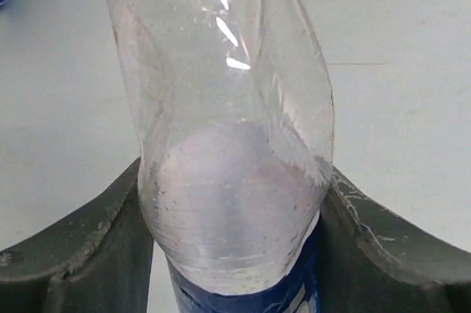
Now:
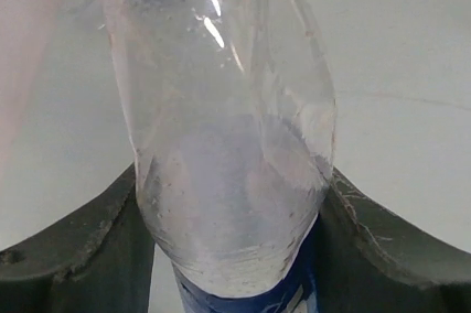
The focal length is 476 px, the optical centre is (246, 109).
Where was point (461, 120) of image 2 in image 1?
[354, 74]
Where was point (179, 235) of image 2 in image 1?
moved
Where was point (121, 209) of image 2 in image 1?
on the gripper
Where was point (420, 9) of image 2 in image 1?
out of view
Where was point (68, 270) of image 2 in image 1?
on the gripper
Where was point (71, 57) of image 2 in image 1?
out of view
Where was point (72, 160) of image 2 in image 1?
out of view
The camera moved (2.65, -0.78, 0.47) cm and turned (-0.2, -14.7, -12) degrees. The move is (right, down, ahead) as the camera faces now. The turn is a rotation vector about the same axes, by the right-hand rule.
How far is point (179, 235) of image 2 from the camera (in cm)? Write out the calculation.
Same point in image 1: it moved, so can't triangulate
Depth by eye ≈ 9.9 cm
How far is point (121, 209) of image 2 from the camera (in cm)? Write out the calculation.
Same point in image 1: it moves with the camera, so can't triangulate
Depth by eye ≈ 9.8 cm
